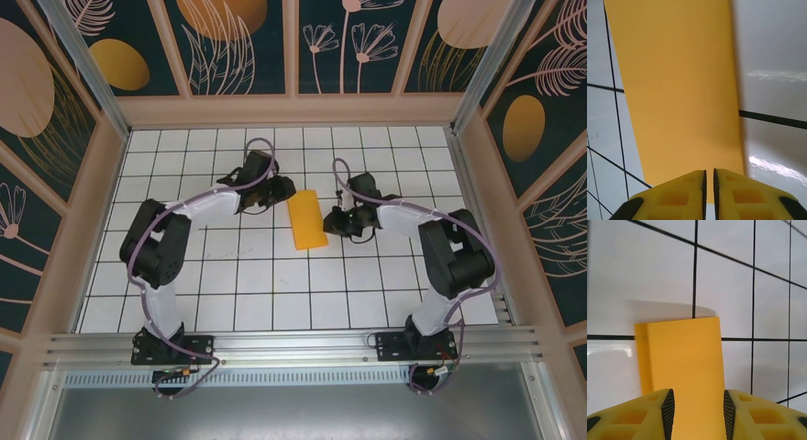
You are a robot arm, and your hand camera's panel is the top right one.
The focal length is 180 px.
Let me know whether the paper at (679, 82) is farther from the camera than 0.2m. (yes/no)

no

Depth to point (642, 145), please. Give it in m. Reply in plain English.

Roughly 0.184m.

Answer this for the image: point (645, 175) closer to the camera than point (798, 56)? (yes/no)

no

